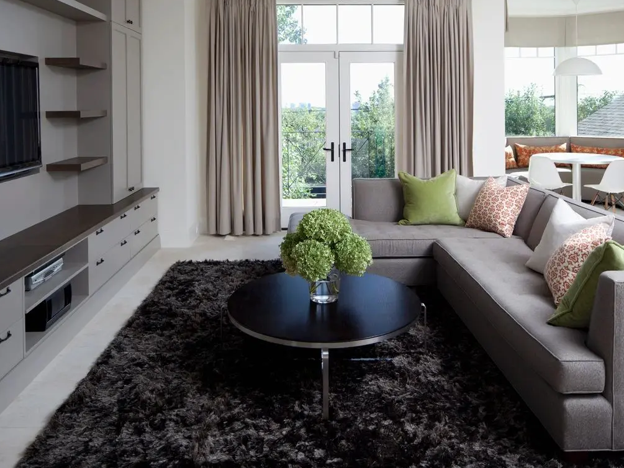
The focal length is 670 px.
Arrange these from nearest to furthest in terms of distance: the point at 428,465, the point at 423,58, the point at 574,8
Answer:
the point at 428,465 → the point at 423,58 → the point at 574,8

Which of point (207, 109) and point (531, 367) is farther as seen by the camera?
point (207, 109)

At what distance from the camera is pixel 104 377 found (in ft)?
10.1

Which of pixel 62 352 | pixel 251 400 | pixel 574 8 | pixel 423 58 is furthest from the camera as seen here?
pixel 574 8

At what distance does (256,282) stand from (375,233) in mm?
1314

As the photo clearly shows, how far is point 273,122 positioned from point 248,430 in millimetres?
4506

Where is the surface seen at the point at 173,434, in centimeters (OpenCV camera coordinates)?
(-52, 75, 250)

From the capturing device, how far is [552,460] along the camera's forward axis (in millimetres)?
2269

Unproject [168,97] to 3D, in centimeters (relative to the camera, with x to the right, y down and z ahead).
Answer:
(-129, -124, 603)

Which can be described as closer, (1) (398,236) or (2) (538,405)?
(2) (538,405)

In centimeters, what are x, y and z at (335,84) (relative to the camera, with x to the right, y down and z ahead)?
(24, -154, 683)

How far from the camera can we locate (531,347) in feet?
8.05

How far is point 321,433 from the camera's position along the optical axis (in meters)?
2.51

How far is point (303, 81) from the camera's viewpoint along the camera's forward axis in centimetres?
685

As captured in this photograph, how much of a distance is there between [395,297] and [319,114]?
399 cm

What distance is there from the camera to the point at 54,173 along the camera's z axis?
4.55 metres

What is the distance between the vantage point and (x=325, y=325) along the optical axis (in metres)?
2.81

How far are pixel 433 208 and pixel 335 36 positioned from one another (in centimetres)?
267

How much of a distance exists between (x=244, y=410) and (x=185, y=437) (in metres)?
0.30

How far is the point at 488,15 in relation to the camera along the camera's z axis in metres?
6.63

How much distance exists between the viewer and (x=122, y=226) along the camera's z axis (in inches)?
191

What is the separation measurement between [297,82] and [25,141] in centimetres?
349

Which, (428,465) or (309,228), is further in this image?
(309,228)
